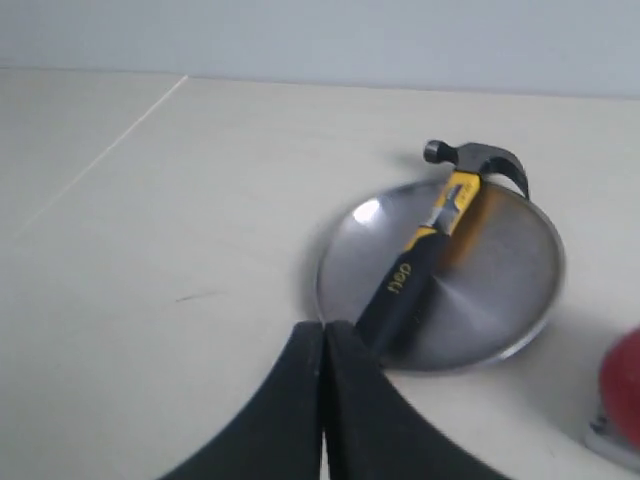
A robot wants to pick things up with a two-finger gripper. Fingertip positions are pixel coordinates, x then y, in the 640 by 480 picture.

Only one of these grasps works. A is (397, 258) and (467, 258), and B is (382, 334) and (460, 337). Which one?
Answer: A

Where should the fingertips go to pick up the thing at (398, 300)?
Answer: [[414, 222], [472, 274]]

